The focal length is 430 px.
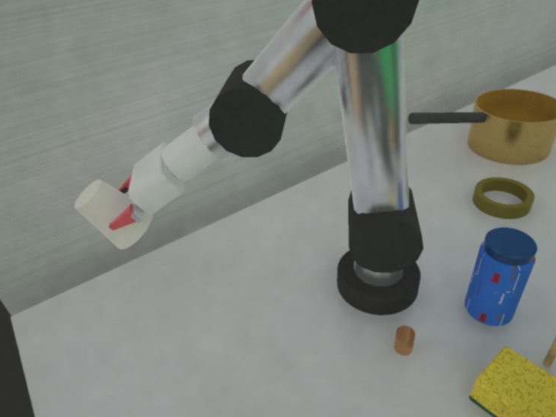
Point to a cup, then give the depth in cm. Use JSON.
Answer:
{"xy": [107, 209], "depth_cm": 58.2}

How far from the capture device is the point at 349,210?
58.1 centimetres

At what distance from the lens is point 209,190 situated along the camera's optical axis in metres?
0.834

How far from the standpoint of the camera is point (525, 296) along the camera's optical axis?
60.6cm

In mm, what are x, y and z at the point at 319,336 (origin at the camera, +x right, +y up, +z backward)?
(55, -174, -577)

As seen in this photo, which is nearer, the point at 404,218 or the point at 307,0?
the point at 307,0

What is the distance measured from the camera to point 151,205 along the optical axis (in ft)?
1.846

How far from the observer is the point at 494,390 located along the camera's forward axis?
459 millimetres

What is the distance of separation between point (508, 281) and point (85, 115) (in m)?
0.618

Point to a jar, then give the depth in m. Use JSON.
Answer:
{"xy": [500, 275], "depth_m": 0.512}

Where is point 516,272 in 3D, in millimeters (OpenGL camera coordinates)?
(281, -75, -502)

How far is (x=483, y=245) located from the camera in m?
0.530

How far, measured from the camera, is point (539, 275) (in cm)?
63.4

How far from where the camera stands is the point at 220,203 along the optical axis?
865 mm

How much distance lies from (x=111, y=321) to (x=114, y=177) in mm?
234

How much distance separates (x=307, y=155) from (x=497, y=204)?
15.43 inches

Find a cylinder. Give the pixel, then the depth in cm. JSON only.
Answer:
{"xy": [404, 340], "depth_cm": 52.7}

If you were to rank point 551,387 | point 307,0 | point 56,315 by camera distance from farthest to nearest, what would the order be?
point 56,315 → point 551,387 → point 307,0

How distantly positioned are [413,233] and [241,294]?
27.6 cm

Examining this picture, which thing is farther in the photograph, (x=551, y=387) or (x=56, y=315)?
(x=56, y=315)
